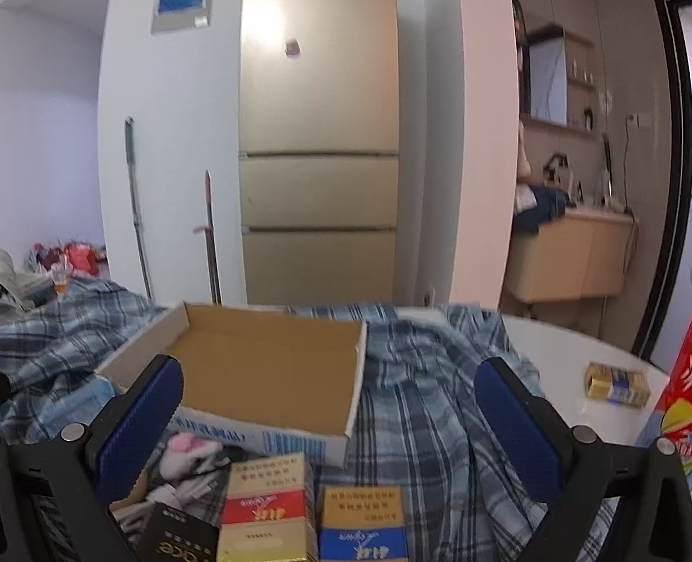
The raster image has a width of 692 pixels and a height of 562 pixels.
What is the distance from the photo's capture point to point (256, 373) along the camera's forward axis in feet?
1.181

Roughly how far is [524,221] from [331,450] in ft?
4.263

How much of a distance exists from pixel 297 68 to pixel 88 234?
9.945ft

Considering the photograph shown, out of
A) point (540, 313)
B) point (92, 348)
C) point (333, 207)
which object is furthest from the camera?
point (540, 313)

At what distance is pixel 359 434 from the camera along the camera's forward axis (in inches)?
11.29

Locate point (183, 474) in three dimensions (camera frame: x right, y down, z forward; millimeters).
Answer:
(-114, 143, 203)

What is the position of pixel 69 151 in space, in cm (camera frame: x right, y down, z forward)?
(-258.1, -117.1, 230.6)

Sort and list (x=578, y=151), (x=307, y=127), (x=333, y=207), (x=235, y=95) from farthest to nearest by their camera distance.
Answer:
(x=578, y=151), (x=235, y=95), (x=333, y=207), (x=307, y=127)

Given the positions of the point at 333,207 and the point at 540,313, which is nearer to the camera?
the point at 333,207

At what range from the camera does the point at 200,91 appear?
1367mm

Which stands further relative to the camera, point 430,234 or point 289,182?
point 430,234

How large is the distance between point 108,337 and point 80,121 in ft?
11.096

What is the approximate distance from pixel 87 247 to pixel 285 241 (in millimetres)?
2480

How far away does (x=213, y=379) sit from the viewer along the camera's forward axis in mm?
340

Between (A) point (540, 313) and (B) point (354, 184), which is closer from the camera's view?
(B) point (354, 184)

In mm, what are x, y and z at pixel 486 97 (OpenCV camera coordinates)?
(532, -666, 1075)

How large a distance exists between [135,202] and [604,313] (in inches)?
108.47

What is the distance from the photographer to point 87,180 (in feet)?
8.609

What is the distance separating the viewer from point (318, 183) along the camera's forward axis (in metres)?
1.079

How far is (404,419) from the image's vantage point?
12.04 inches

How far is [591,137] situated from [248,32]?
1.894 m

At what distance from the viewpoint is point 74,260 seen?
223.5 cm

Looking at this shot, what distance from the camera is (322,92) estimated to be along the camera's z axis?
38.49 inches
